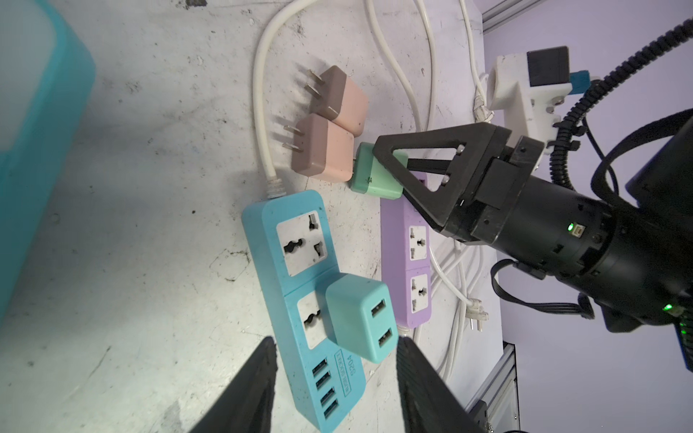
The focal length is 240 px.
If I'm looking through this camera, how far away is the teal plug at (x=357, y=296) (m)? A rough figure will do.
Approximately 0.14 m.
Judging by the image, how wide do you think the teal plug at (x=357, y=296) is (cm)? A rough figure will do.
Close to 4 cm.
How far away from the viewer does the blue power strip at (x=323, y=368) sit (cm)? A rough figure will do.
About 17 cm from the camera.
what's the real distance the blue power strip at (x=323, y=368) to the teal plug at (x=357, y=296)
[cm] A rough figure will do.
Straight line: 7 cm.
